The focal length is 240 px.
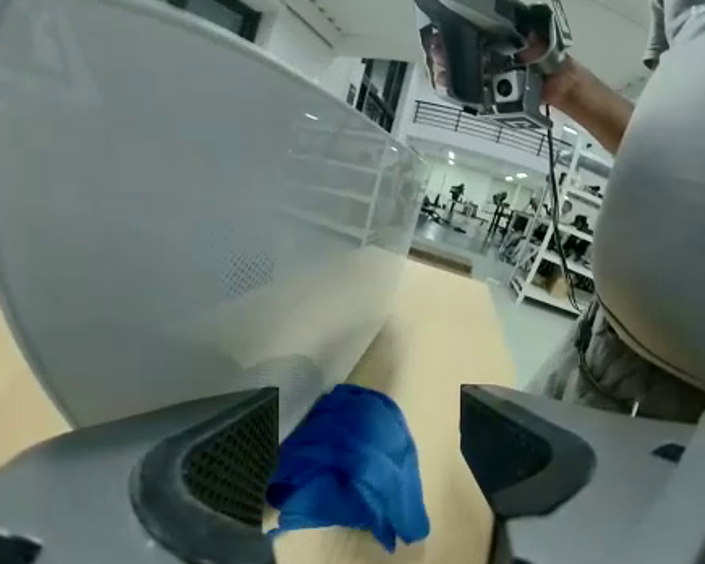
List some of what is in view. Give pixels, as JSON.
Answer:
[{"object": "cloth", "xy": [349, 472]}]

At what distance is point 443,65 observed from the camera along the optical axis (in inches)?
6.56

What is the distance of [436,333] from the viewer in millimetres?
435

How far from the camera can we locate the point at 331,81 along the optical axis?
3191 millimetres

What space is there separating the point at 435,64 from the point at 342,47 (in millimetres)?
4193

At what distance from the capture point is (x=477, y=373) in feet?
1.144

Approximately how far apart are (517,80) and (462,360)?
38.7 cm

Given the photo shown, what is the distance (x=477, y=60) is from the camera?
15.7 cm

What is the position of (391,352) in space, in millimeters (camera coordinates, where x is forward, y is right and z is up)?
(369, 59, -110)

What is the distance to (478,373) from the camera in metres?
0.349

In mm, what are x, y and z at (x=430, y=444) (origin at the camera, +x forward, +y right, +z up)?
(236, 82, -181)

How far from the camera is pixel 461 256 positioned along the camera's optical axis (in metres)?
3.243

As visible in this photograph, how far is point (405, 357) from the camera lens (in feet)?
1.194

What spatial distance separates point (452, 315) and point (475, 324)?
5.3 cm
